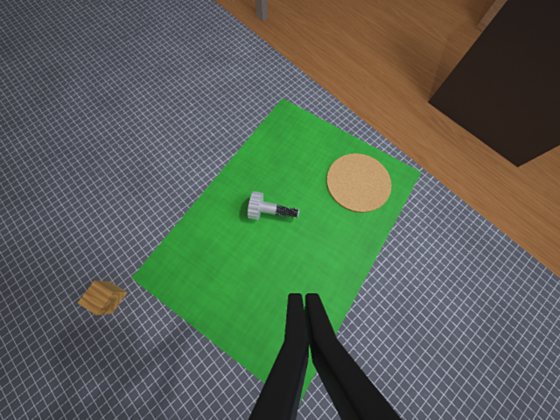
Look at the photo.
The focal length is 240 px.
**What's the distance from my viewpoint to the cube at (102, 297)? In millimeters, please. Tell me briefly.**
Somewhere near 285 mm.

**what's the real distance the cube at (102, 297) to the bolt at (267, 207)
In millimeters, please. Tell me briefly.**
They're about 223 mm apart.

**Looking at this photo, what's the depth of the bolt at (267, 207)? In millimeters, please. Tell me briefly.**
It's about 325 mm away.

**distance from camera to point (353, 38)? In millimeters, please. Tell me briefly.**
1713 mm, roughly.

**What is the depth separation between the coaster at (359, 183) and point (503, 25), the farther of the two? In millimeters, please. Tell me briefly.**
689 mm more distance.

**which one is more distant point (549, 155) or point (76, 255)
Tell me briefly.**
It's point (549, 155).

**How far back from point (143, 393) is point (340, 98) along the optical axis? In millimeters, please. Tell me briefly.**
Depth difference is 1257 mm.

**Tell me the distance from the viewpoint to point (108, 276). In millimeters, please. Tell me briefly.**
320 mm, roughly.

